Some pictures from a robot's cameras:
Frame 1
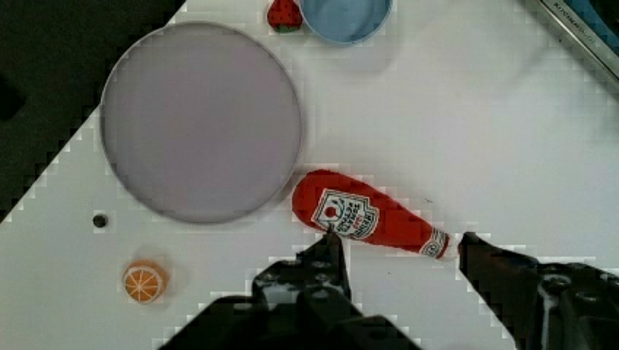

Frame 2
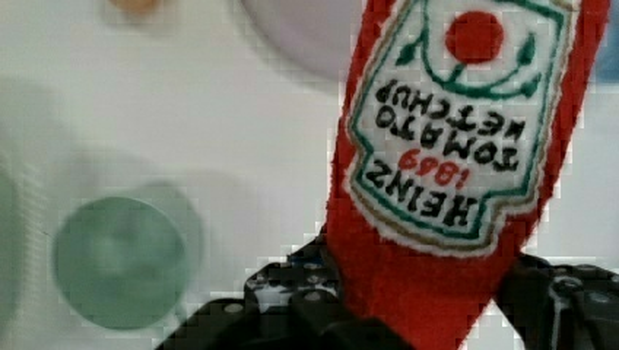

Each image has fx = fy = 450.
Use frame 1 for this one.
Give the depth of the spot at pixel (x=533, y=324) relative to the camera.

about 12.8 centimetres

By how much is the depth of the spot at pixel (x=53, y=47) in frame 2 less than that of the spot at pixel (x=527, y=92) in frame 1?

13.4 centimetres

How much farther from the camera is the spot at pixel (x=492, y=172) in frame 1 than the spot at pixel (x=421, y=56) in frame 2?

46.8 centimetres

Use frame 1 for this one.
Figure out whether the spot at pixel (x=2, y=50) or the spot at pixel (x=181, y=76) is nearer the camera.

the spot at pixel (x=181, y=76)

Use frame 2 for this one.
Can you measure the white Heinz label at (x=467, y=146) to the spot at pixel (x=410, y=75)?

about 2.5 centimetres

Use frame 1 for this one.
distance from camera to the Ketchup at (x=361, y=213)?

about 53.1 centimetres

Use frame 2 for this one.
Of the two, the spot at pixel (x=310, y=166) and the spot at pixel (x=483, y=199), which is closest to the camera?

the spot at pixel (x=483, y=199)

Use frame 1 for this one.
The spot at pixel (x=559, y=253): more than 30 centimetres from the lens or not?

yes

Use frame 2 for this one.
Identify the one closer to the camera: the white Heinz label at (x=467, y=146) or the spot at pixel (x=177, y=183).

the white Heinz label at (x=467, y=146)

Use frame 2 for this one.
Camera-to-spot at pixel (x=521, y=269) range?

about 13.5 centimetres

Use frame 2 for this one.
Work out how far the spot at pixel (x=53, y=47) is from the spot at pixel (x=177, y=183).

about 18.7 centimetres

